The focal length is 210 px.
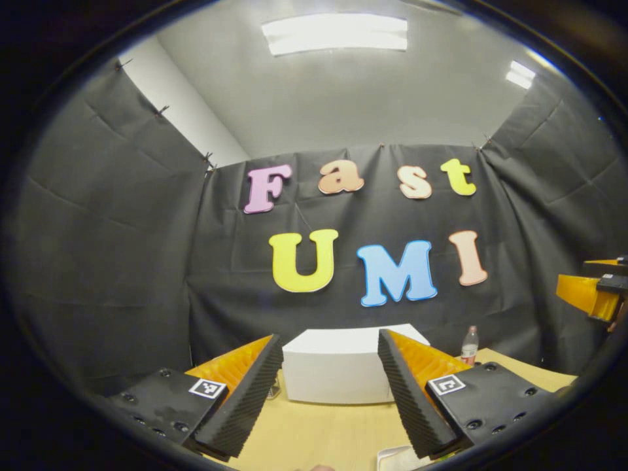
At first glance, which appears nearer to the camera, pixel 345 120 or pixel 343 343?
pixel 343 343

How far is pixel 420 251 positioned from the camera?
0.91 m

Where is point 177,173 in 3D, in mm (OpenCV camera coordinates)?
(-834, -427, 1026)

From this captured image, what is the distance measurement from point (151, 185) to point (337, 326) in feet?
4.00

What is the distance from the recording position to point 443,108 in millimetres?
1629

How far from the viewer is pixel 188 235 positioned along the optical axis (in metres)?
1.07

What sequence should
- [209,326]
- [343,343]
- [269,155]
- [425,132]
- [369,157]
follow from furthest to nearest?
[269,155] → [425,132] → [369,157] → [209,326] → [343,343]

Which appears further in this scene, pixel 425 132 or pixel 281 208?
pixel 425 132

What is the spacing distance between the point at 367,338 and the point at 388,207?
73.2 cm

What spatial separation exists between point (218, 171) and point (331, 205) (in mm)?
906

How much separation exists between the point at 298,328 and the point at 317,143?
2.60m

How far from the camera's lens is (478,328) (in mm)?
678

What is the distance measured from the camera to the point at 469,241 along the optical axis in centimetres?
87.9

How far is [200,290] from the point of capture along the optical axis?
97.3 centimetres

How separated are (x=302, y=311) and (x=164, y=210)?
36.67 inches

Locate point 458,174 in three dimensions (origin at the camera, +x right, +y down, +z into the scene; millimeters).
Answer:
(894, -439, 1031)

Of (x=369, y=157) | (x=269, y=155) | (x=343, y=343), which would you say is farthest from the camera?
(x=269, y=155)

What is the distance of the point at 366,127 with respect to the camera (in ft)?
7.37

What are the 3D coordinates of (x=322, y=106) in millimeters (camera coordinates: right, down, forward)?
(78, -1717, 2027)

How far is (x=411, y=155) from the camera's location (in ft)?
3.75

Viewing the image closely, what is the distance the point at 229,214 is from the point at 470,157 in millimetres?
1665

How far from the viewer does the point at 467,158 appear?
1069 mm
